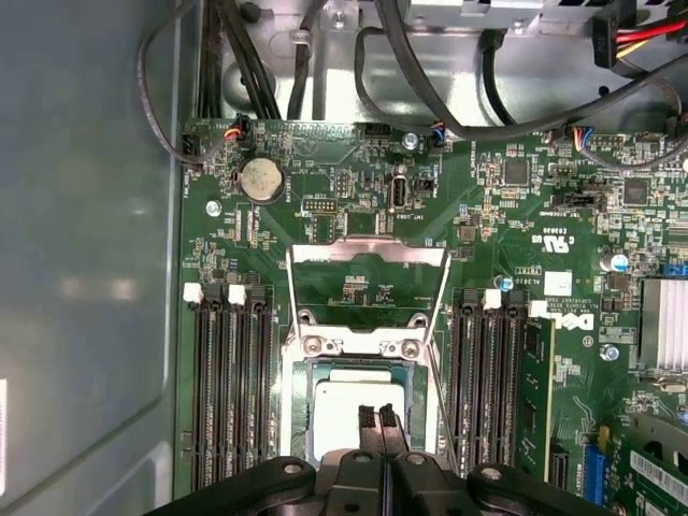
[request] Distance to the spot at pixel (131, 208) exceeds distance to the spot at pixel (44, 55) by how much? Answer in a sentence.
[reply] The front-to-back separation from the spot at pixel (44, 55) back to the spot at pixel (131, 208) is 49 millimetres.
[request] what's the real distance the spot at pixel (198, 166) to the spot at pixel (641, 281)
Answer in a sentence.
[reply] The real-world distance between the spot at pixel (198, 166) and the spot at pixel (641, 281) is approximately 224 millimetres.
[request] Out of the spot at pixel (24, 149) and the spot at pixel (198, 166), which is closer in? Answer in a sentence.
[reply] Of the spot at pixel (24, 149) and the spot at pixel (198, 166), nearest the camera position is the spot at pixel (24, 149).
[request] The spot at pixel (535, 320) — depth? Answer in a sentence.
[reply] From the viewpoint of this photo, the spot at pixel (535, 320) is 189 millimetres away.
